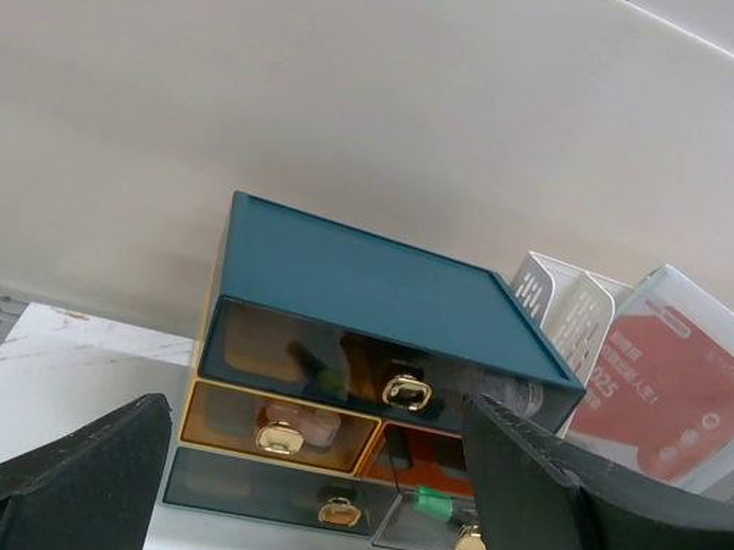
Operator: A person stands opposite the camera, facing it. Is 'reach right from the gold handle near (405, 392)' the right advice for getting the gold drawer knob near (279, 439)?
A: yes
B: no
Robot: A
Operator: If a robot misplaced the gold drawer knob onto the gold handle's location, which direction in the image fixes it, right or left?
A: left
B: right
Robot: A
